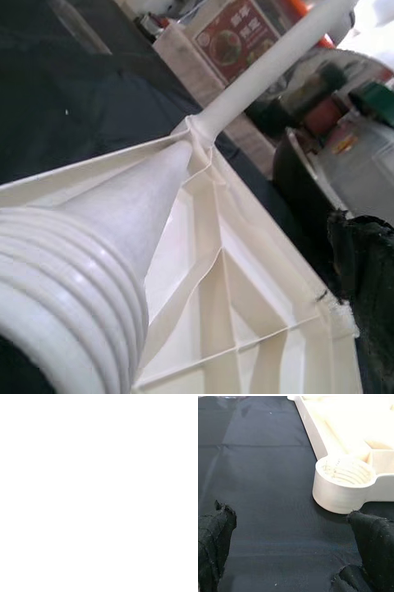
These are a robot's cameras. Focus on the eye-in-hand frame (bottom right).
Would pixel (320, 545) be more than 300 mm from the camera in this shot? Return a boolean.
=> false
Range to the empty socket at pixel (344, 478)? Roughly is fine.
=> 20 cm
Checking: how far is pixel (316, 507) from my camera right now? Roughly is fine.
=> 19 cm
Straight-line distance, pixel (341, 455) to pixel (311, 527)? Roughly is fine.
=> 9 cm
